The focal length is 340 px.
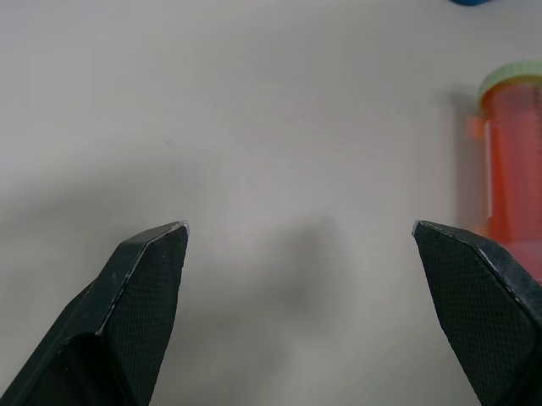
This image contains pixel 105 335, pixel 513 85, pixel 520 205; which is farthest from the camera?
pixel 513 85

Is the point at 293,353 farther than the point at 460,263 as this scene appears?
Yes

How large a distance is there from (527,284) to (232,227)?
0.10 meters

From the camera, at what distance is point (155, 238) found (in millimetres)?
77

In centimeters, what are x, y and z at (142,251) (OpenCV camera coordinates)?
(-2.7, 1.0, 7.0)

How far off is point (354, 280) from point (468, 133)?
11.1 centimetres

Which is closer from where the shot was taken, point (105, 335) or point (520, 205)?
point (105, 335)

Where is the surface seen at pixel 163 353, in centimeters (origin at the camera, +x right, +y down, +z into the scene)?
(-2.5, 3.5, 7.7)

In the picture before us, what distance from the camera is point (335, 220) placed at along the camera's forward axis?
0.15m

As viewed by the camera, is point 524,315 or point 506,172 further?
point 506,172

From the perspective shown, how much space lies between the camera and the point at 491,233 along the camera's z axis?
0.15 metres

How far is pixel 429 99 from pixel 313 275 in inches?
5.02

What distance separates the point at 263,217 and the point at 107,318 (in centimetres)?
9.2

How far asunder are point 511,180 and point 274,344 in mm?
125

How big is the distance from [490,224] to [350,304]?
8.0cm

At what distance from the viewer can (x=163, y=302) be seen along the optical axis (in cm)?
7.8

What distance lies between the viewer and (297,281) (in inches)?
5.17

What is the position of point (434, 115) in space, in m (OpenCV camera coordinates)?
(0.090, -0.049, 0.184)

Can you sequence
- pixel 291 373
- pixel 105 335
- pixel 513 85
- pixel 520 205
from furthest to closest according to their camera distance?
1. pixel 513 85
2. pixel 520 205
3. pixel 291 373
4. pixel 105 335

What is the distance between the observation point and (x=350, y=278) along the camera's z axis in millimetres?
133

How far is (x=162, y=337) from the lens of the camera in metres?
0.08

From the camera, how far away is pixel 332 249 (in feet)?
0.46

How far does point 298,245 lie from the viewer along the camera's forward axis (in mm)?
139
